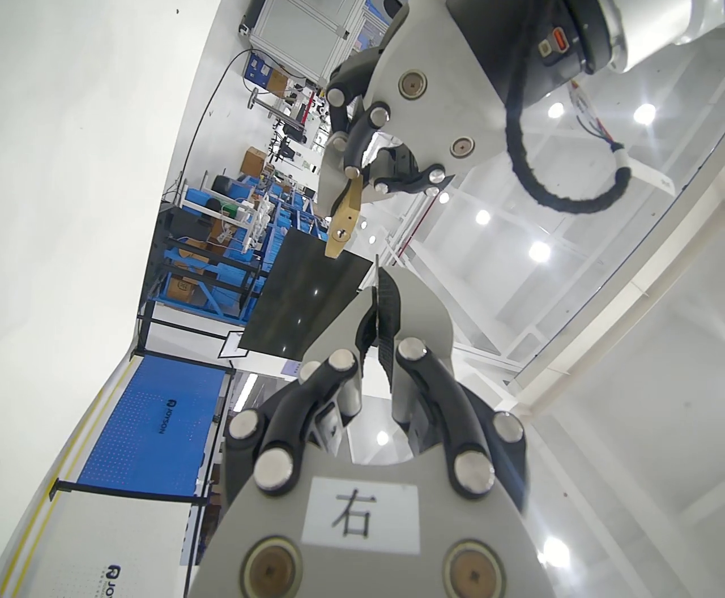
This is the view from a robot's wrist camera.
distance from camera to the surface at [533, 381], in metres? Reply in plain English.
Answer: Looks like 2.53 meters.
what is the distance from camera to the surface at [135, 527] minus the distance to the surface at [128, 77]
[metres] Reply in plain English.
Answer: I'd say 1.75 meters.
What distance is the surface at [131, 205] from the camera at, in metres? Reply in plain English.
Answer: The camera is 0.31 meters from the surface at [131, 205].
By what amount is the surface at [430, 241] deeper than the surface at [176, 253], in metres? Reply in plain English.
Answer: Something like 2.71 meters.
Please tell me the depth of the surface at [329, 289] as seen from the camera. [metres] Reply in plain English.
Answer: Maybe 2.27 meters.
